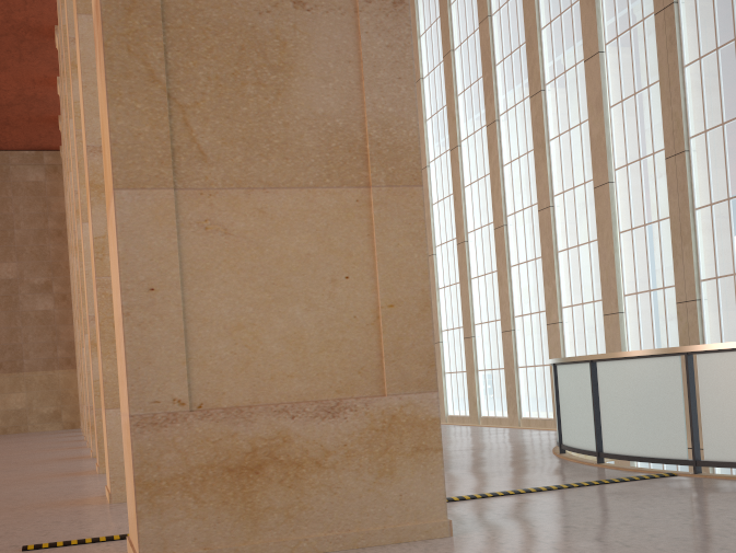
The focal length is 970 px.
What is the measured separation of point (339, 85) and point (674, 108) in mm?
15767

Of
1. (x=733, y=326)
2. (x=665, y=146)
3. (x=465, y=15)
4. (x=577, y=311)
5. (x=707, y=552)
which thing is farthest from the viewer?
(x=465, y=15)

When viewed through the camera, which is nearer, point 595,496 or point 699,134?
point 595,496

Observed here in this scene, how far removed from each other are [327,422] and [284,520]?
1021 mm

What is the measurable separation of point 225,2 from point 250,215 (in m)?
2.03

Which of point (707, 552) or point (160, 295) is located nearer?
point (707, 552)

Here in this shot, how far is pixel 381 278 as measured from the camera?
31.5 feet

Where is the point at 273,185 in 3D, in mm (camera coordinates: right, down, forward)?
(-904, -864, 9434)

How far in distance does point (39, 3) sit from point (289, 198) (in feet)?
111

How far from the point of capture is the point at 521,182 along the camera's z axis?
1238 inches

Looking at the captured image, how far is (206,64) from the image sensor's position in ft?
30.8

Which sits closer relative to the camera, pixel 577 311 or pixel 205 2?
pixel 205 2

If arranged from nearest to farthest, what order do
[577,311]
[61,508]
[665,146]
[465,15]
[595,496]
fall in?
[595,496] → [61,508] → [665,146] → [577,311] → [465,15]

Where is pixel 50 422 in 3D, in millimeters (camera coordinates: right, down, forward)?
(-19586, 8967, 59236)

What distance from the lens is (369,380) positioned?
31.1ft

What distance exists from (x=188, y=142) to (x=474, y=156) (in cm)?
2651

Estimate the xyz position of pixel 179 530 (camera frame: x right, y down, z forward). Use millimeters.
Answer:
(-1732, 2328, 8725)

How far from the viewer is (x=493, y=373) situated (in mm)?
33885

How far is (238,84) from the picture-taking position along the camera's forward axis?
946 cm

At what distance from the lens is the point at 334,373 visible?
30.8 ft

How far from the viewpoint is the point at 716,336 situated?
72.8 feet

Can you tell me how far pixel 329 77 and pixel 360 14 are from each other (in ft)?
2.34

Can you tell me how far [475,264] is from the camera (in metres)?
35.2
